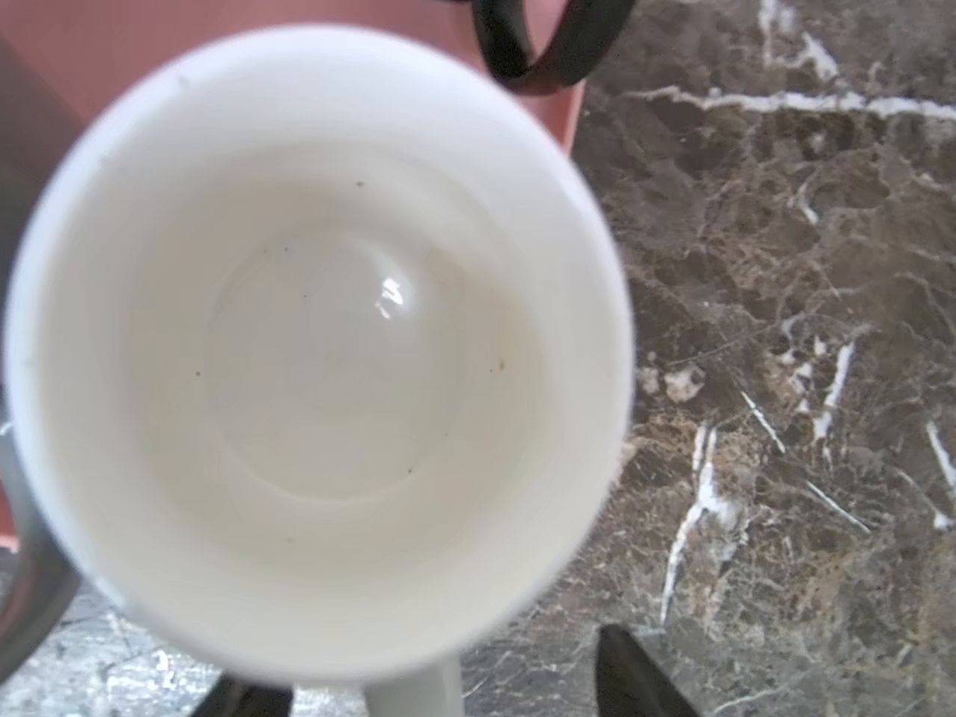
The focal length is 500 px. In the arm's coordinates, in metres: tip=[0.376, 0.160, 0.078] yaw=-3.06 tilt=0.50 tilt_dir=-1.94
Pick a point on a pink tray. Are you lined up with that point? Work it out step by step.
Pink tray: pixel (102, 1)
Where the gripper would land: (393, 536)
Error right in the image ≈ -0.081 m
Error up in the image ≈ 0.142 m
Image right, in the arm's axes = (cos(yaw), sin(yaw)) = (cos(-3.06), sin(-3.06)) = (-0.997, -0.082)
Image up, in the arm's axes = (-sin(yaw), cos(yaw)) = (0.082, -0.997)
Move = error right · image right + error up · image up = -0.081 · (-0.997, -0.082) + 0.142 · (0.082, -0.997) = (0.092, -0.135) m
Goal = tip + move = (0.376, 0.160) + (0.092, -0.135) = (0.468, 0.025) m
Length of the move = √(0.092² + (-0.135)²) = 0.163 m
Lined up (within 0.02 m)? 0.163 ≥ 0.02, so no
